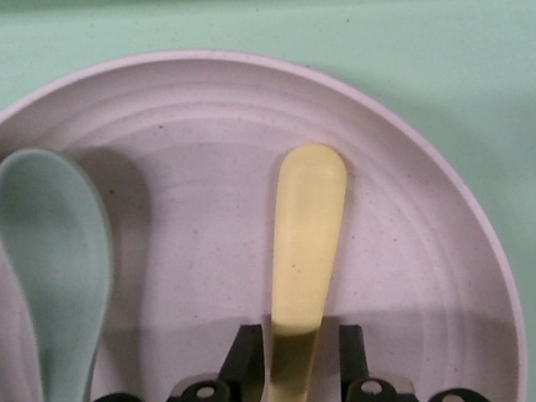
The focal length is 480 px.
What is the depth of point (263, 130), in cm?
15.9
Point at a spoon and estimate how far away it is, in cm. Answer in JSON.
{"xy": [51, 225], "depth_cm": 14.8}
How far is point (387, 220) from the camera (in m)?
0.16
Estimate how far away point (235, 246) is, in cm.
16.6
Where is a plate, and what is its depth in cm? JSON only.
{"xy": [182, 135], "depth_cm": 16.0}
